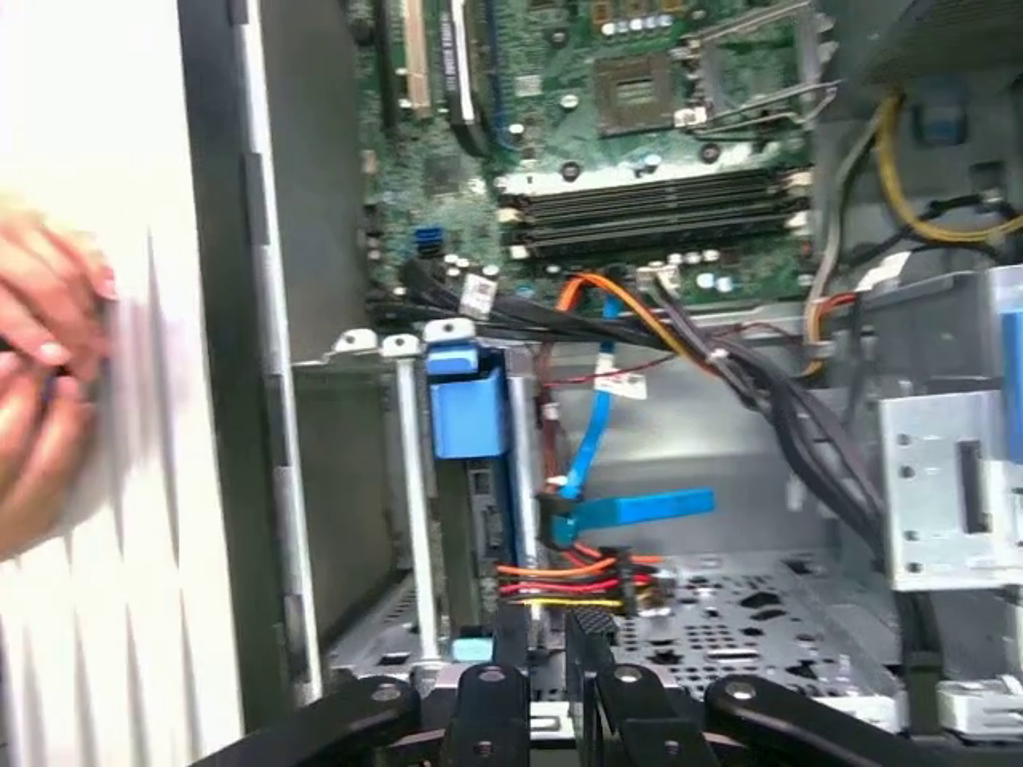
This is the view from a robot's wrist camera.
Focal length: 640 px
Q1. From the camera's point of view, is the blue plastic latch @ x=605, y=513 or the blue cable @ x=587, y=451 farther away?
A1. blue cable

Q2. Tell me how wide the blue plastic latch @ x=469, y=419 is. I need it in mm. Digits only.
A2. 26

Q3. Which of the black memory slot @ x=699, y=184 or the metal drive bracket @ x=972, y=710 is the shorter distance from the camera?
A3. metal drive bracket

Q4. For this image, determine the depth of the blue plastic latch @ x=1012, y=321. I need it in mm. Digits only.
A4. 184

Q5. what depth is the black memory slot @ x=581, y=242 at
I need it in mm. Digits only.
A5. 324

